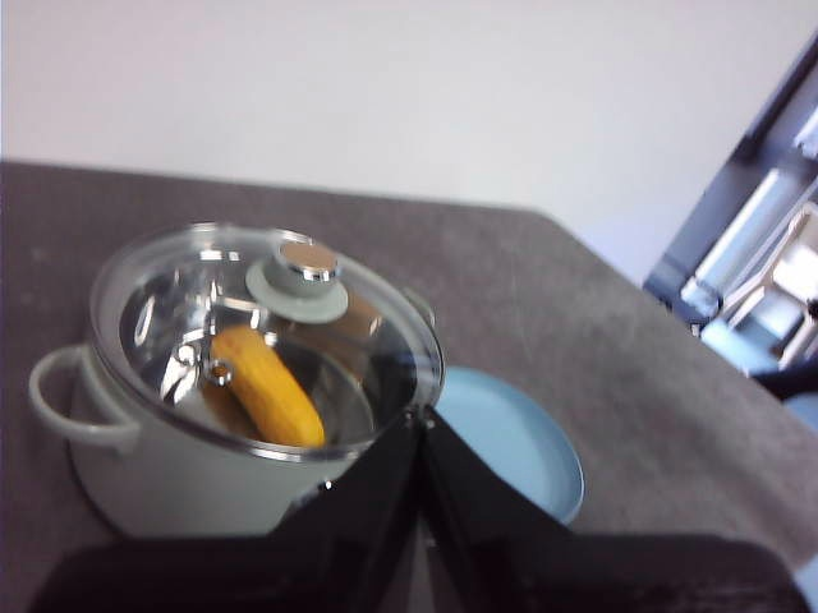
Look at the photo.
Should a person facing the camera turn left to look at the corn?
No.
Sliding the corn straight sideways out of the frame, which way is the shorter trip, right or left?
Left.
